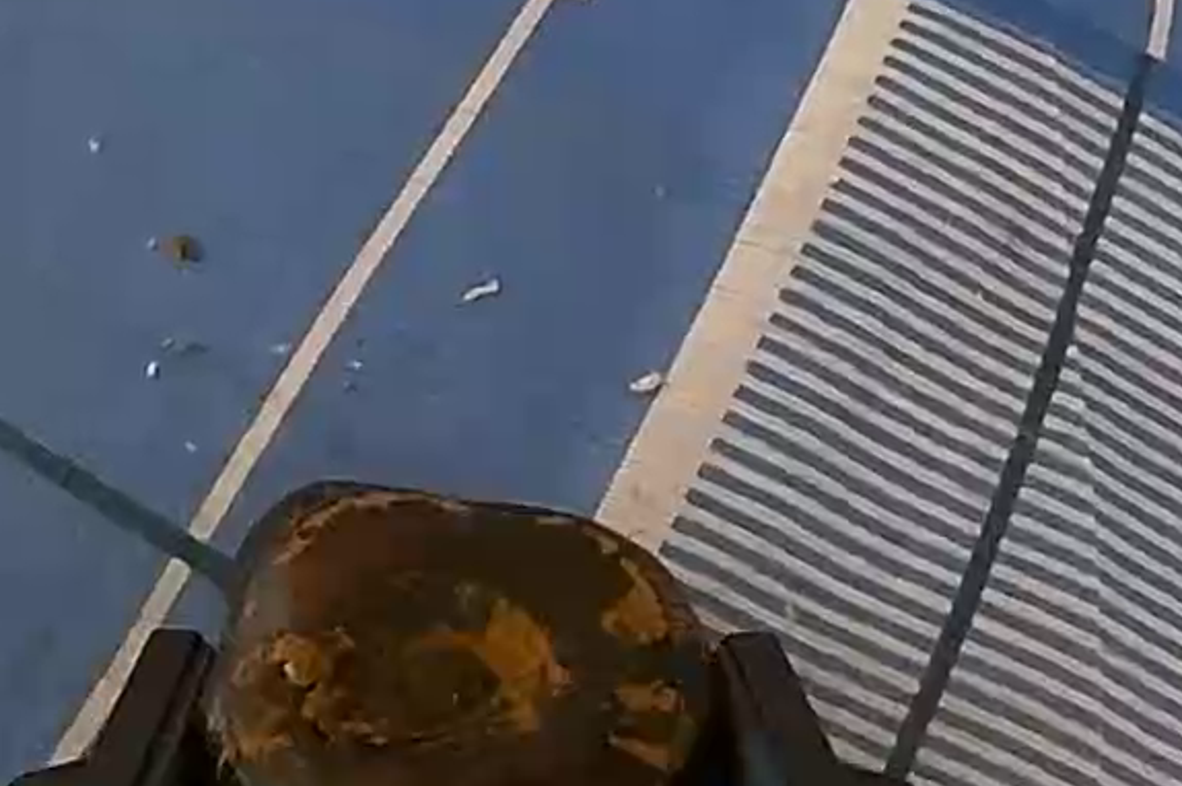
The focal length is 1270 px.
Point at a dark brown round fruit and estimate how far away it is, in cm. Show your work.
Pixel: (458, 710)
Edge pixels: (200, 715), (715, 781)
Size in pixels = √((715 - 200)² + (781 - 715)²) = 519 px
True size ≈ 4.5 cm
Depth = focal length · true size / size in pixels = 1270 · 4.5 / 519 = 11.0 cm
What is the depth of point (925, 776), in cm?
12.1
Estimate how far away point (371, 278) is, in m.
0.146
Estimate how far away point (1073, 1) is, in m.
0.158
